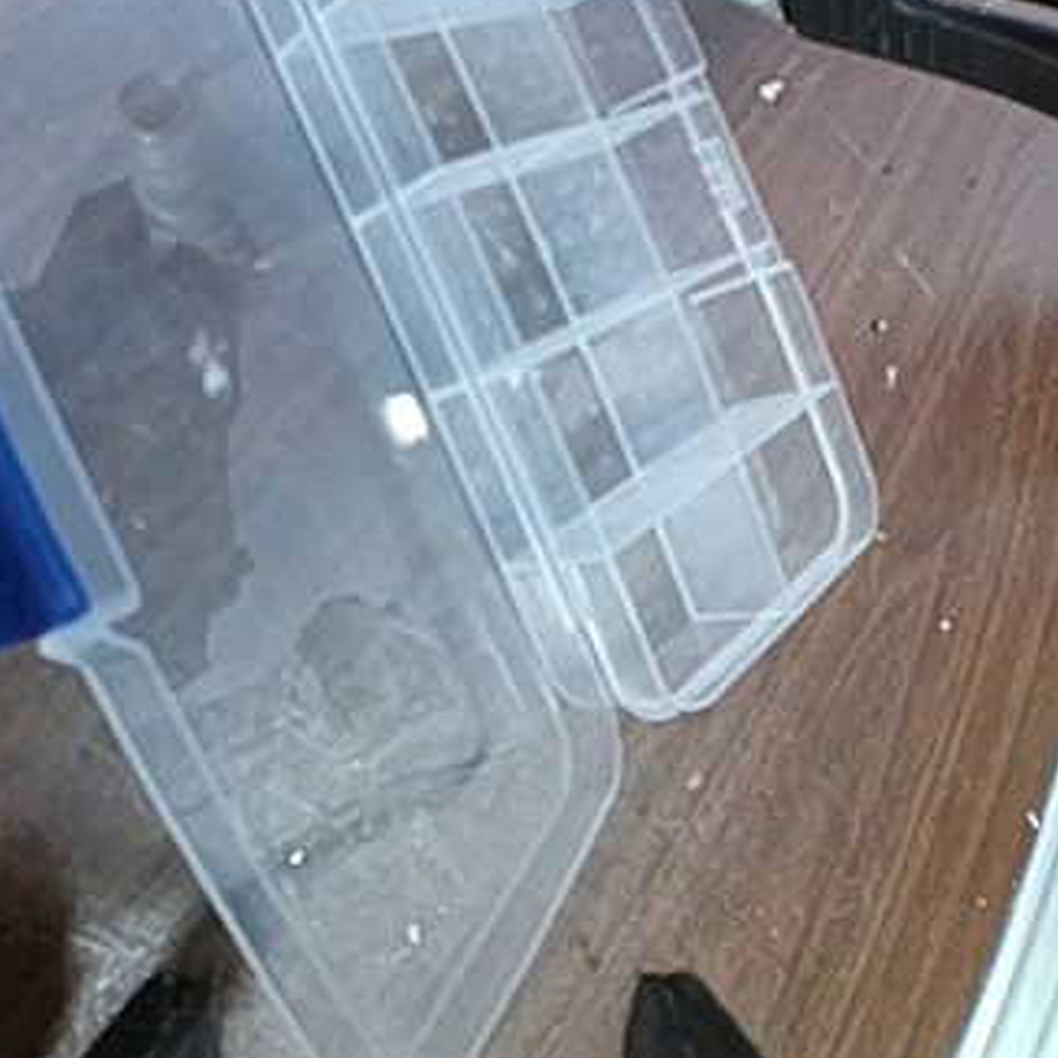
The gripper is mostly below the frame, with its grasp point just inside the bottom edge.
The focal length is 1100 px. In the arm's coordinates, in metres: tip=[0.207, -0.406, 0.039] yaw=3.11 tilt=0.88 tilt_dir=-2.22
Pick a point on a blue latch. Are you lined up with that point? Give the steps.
Blue latch: pixel (11, 586)
Where the gripper would land, going straight down: (279, 972)
Offset right in the picture ≈ -0.042 m
Offset up in the picture ≈ 0.037 m
Picture right, in the arm's axes = (cos(yaw), sin(yaw)) = (cos(3.11), sin(3.11)) = (-1.000, 0.032)
Picture up, in the arm's axes = (-sin(yaw), cos(yaw)) = (-0.032, -1.000)
Move = offset right × picture right + offset up × picture up = -0.042 × (-1.000, 0.032) + 0.037 × (-0.032, -1.000) = (0.041, -0.038) m
New position = tip + move = (0.207, -0.406) + (0.041, -0.038) = (0.248, -0.444) m
Length of the move = √(0.041² + (-0.038)²) = 0.056 m
Lined up (within 0.02 m)? 0.056 ≥ 0.02, so no
